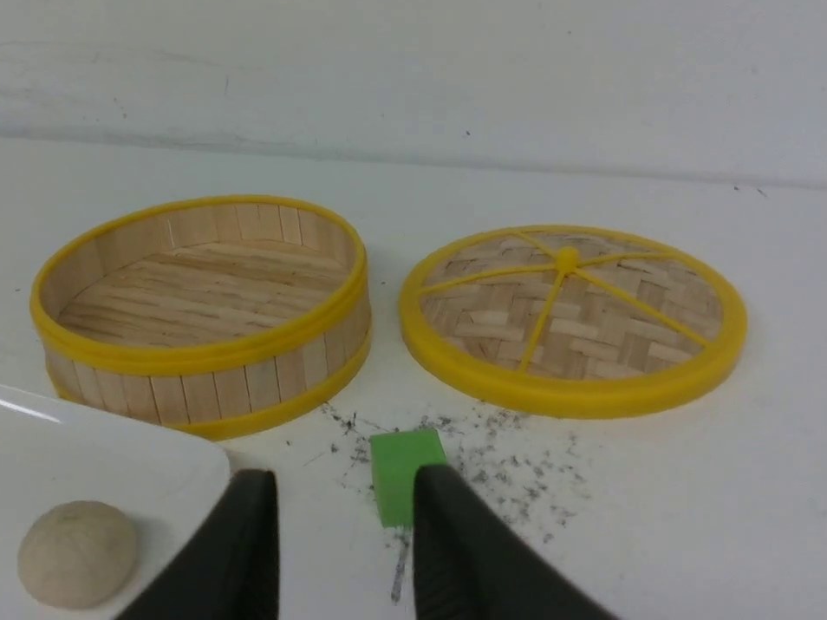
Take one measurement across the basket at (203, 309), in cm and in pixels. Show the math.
Real size ≈ 19.9 cm
Edge pixels: (42, 341), (367, 298)
Apparent size = √((367 − 42)² + (341 − 298)²) = 328 px
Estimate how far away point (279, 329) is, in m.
0.440
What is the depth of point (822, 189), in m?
0.669
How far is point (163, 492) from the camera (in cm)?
41.9
